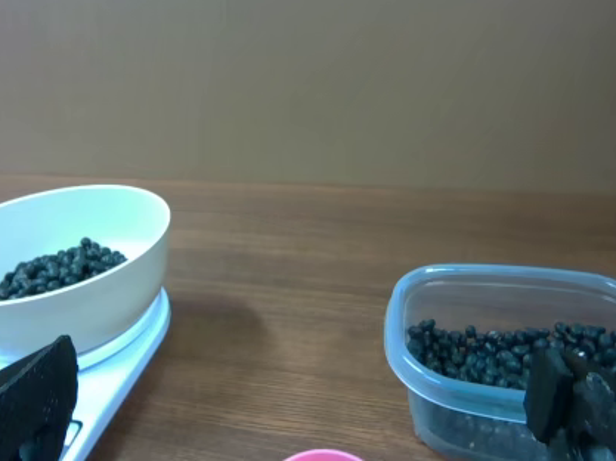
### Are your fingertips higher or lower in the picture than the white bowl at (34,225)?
The fingertips are lower in the picture.

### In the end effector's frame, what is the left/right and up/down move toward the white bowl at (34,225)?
Move 23.0 centimetres to the left and 11.6 centimetres down.

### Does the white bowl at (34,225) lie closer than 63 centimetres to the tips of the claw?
Yes

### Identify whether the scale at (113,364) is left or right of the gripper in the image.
Going by the photo, left.

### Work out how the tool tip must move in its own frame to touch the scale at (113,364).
Using the gripper's own axes, the move from the fingertips to the scale at (113,364) is 13.6 centimetres to the left, 17.1 centimetres down and 17.6 centimetres forward.

